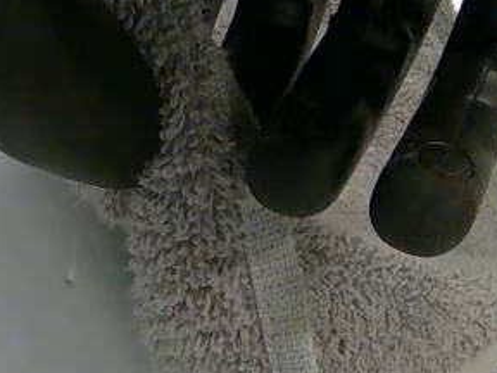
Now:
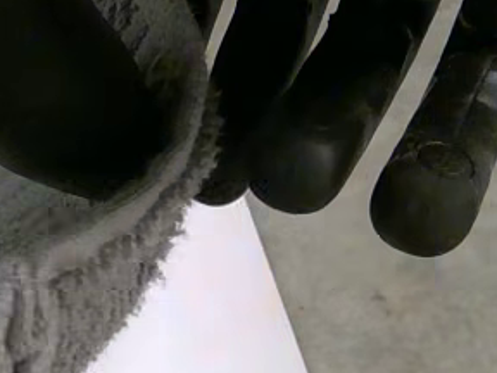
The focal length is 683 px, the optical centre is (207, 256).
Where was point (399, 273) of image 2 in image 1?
out of view
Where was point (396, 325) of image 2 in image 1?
out of view
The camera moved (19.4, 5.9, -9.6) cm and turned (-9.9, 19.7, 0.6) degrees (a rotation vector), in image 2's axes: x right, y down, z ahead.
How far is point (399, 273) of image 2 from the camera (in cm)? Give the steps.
Match in image 1: out of view, so can't triangulate
Depth ≈ 71.1 cm
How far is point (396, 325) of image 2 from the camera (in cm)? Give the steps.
Match in image 1: out of view, so can't triangulate
Depth ≈ 72.1 cm
